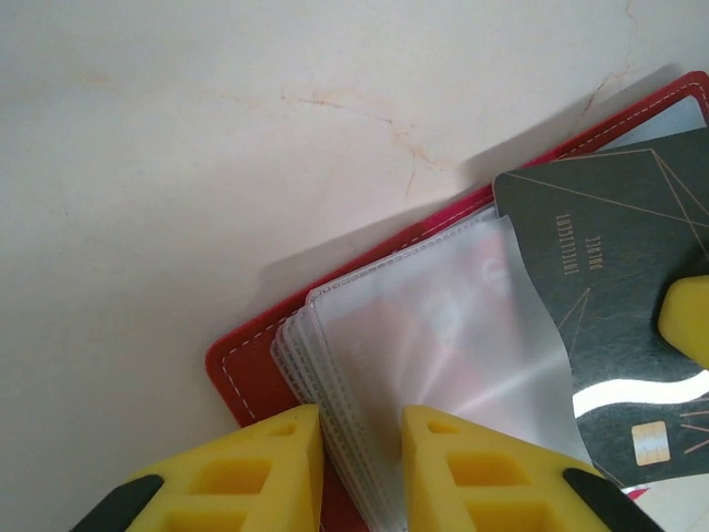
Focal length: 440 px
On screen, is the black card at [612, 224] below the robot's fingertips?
no
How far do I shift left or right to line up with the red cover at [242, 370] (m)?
0.026 m left
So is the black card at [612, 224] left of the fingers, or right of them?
right
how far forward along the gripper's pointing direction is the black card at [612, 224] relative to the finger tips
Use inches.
1.0 in
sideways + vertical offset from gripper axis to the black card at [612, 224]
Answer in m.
0.058 m right, 0.037 m up
